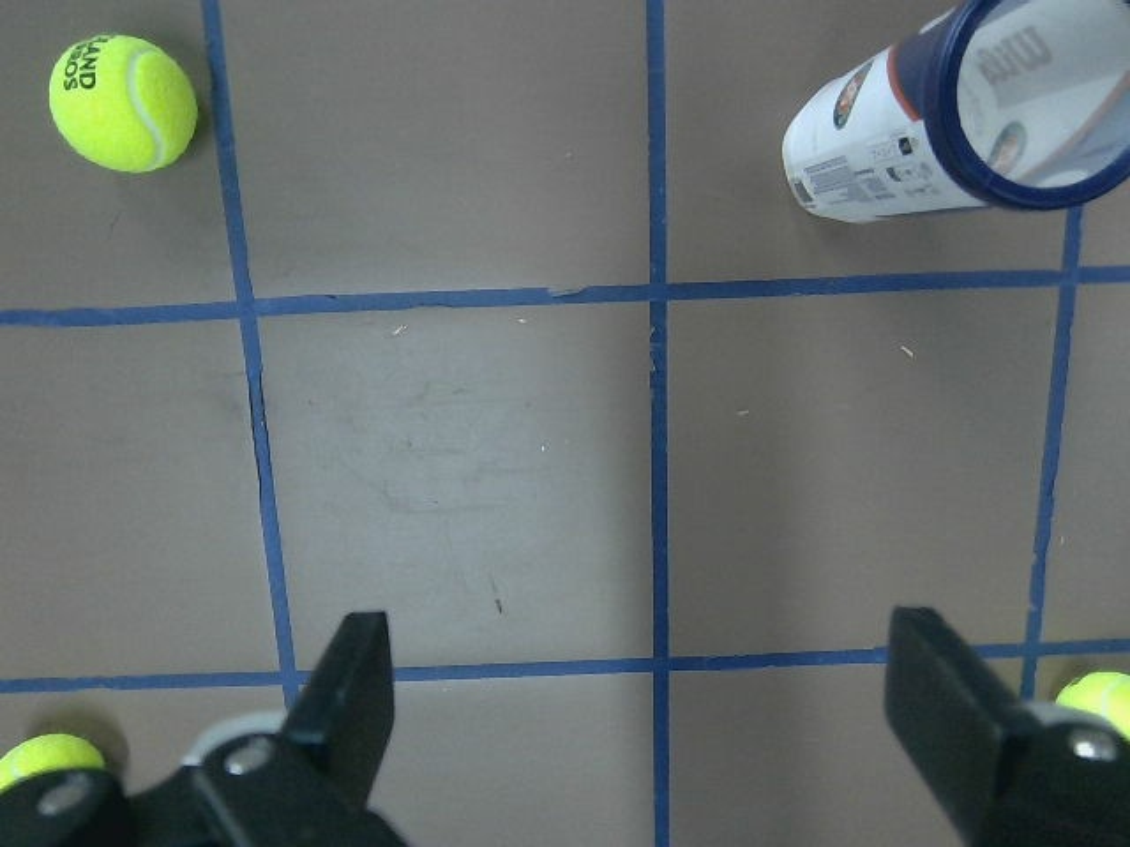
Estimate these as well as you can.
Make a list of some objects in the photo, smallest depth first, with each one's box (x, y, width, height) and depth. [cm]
1. white cylindrical container: [782, 0, 348, 222]; 34.1 cm
2. yellow tennis ball: [49, 34, 149, 139]; 39.5 cm

